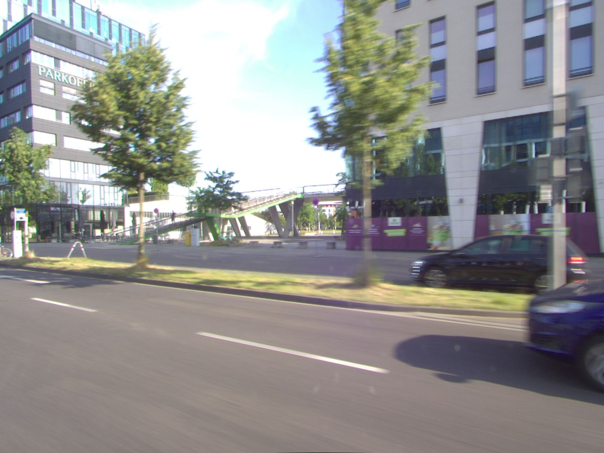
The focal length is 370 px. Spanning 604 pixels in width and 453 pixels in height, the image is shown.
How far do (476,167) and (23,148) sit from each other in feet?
76.9

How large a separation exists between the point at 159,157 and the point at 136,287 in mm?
5546

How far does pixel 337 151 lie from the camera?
9724mm

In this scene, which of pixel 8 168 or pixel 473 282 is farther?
pixel 8 168

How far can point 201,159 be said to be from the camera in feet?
51.1

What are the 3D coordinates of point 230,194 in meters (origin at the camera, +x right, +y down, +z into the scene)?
(-6.52, -2.84, 34.47)

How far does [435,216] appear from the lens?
20.9 m

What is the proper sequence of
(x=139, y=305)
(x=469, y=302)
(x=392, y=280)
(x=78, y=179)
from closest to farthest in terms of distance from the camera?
(x=469, y=302) < (x=139, y=305) < (x=392, y=280) < (x=78, y=179)

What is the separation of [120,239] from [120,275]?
32.0m

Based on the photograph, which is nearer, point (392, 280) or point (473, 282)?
point (473, 282)

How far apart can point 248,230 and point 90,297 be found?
2404 inches

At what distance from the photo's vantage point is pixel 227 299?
28.6 feet

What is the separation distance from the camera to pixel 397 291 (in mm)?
8495

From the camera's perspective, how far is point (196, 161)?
52.4ft

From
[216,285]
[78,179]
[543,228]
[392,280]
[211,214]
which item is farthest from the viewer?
[78,179]

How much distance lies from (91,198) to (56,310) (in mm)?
65891

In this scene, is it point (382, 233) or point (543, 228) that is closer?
point (543, 228)

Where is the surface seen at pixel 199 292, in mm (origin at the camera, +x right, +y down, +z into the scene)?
(-2678, 1661, 9825)

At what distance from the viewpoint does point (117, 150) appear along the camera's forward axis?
1539 cm

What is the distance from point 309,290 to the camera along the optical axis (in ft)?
29.6

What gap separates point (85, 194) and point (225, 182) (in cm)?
4147

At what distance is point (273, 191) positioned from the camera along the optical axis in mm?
56553

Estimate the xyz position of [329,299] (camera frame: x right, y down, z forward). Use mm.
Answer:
(609, 1510, 7968)
